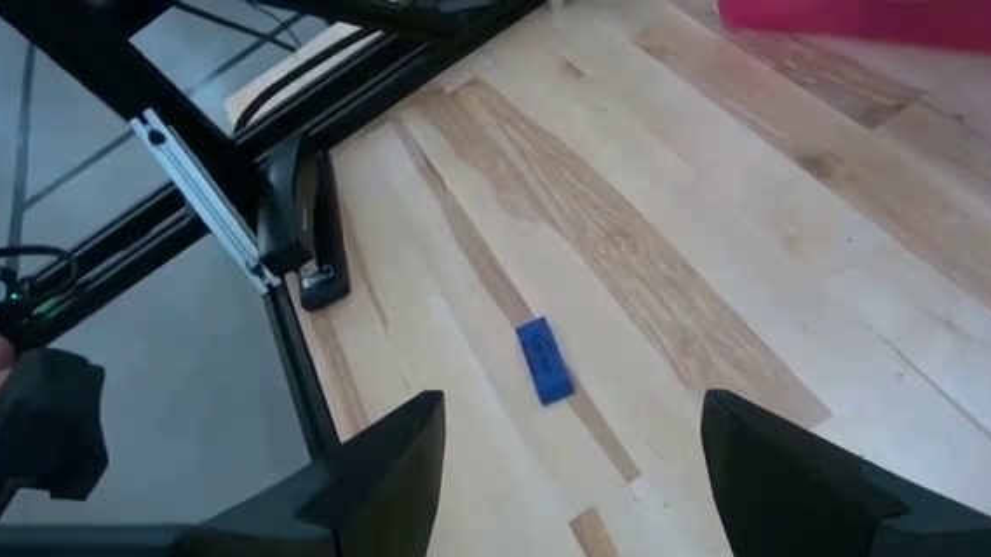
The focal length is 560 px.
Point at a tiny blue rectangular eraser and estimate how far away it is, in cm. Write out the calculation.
Pixel: (546, 362)
Edges: (532, 321), (560, 401)
Span in the image = √((560 − 532)² + (401 − 321)²) = 85 px
Actual span ≈ 5.1 cm
Distance = focal length × actual span / span in the image = 560 × 5.1 / 85 = 33.6 cm
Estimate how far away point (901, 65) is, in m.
0.338
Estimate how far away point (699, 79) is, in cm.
38.8
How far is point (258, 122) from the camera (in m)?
0.498
